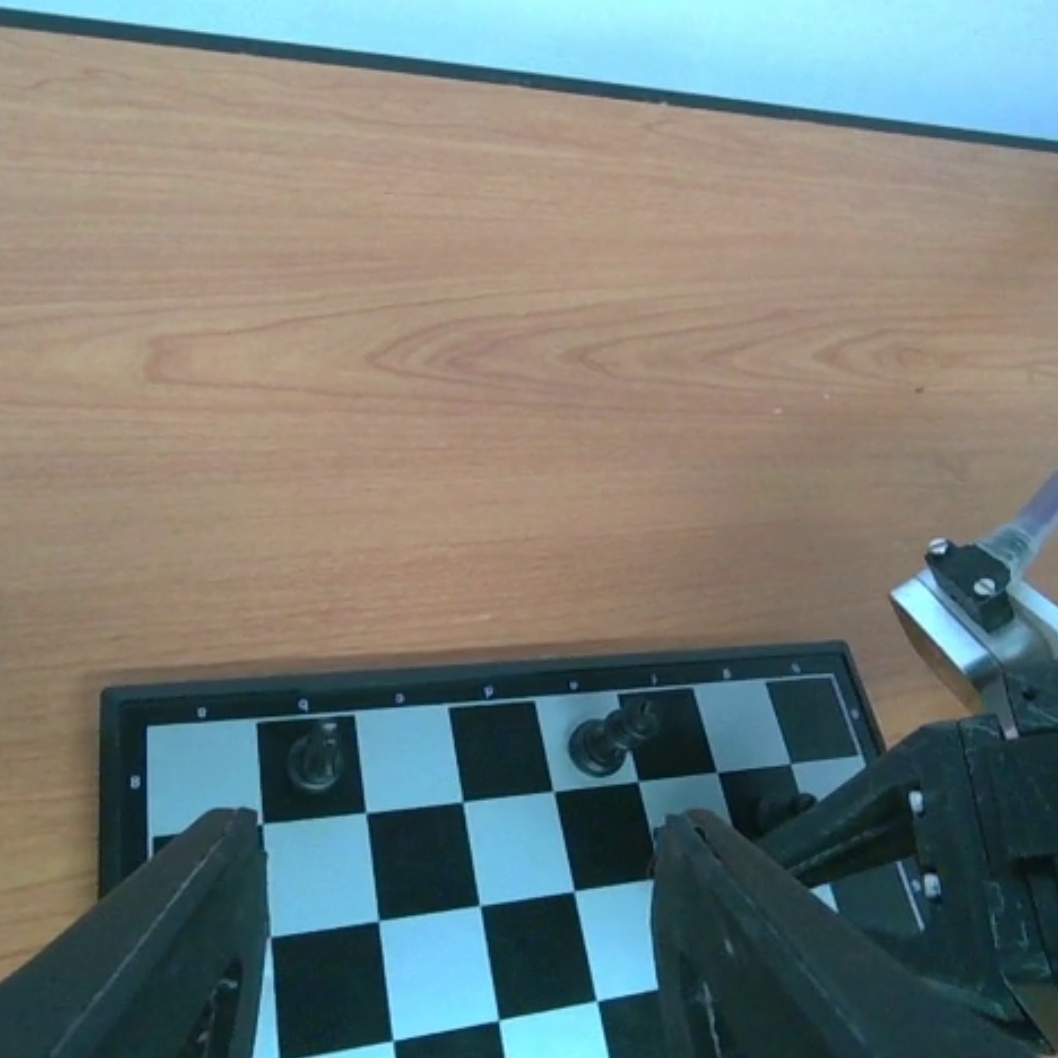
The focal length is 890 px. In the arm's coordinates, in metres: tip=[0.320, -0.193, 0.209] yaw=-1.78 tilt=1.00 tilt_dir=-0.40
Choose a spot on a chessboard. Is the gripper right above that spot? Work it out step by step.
Chessboard: at (464, 882)
Where the gripper would land: (279, 989)
Error right in the picture ~ 0.053 m
Error up in the picture ~ 0.031 m
Picture right, in the arm's axes = (cos(yaw), sin(yaw)) = (cos(-1.78), sin(-1.78)) = (-0.208, -0.978)
Picture up, in the arm's axes = (-sin(yaw), cos(yaw)) = (0.978, -0.208)
Move = error right * picture right + error up * picture up = 0.053 * (-0.208, -0.978) + 0.031 * (0.978, -0.208) = (0.019, -0.058) m
Target = tip + move = (0.320, -0.193) + (0.019, -0.058) = (0.339, -0.251) m
Length of the move = sqrt(0.019**2 + (-0.058)**2) = 0.061 m
Lined up (within 0.02 m)? 0.061 >= 0.02, so no
